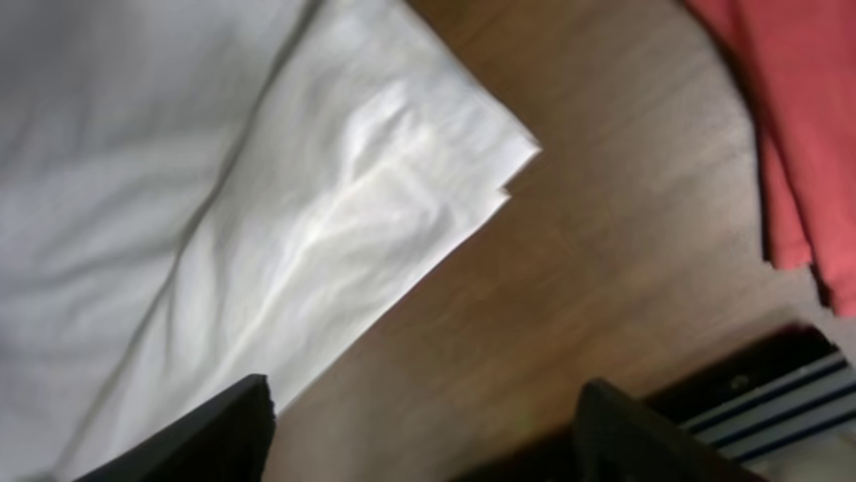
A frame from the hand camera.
### How far forward of the tool tip is the white fabric near column 189, row 281, along the tool axis?
165 mm

### Could you tell me how far to the left or right the white fabric near column 189, row 281 is from the fingers?
150 mm to the left

